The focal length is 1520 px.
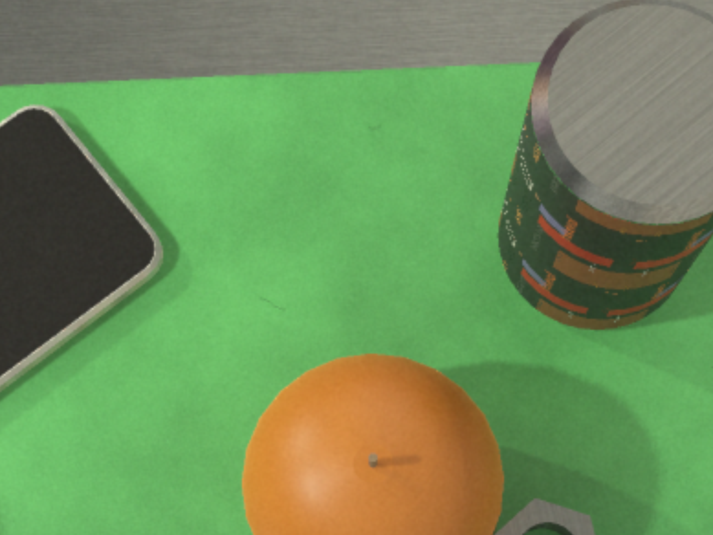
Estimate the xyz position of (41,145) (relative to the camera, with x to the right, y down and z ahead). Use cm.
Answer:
(-10.8, -4.2, 52.8)

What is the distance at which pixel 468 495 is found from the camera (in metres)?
0.44

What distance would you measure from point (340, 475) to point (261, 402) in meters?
0.09

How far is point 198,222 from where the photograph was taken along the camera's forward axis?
1.733 feet

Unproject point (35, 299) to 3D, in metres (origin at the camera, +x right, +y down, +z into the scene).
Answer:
(-0.107, 0.011, 0.512)

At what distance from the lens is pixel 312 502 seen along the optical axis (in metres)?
0.43

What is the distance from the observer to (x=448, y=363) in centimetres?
51.3

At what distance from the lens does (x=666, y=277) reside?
0.46 m

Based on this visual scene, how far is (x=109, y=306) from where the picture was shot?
515mm

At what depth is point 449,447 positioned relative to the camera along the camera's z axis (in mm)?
436

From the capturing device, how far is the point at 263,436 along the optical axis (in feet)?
1.48
